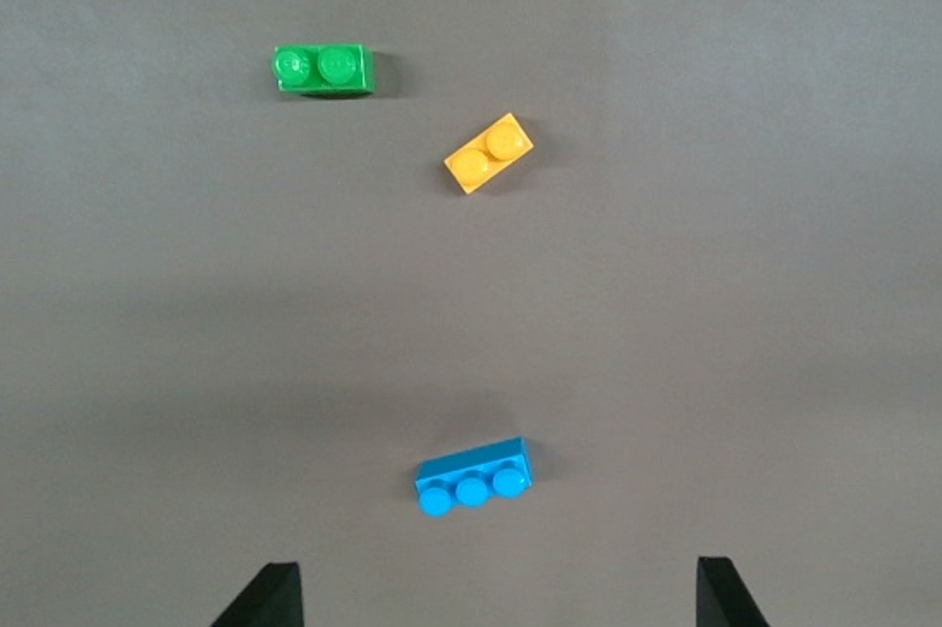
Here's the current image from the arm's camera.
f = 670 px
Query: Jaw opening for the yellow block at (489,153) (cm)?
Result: Approx. 3.1 cm
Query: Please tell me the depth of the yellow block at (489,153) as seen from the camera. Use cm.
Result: Approx. 49.4 cm
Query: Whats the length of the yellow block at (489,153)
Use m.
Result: Approx. 0.059 m
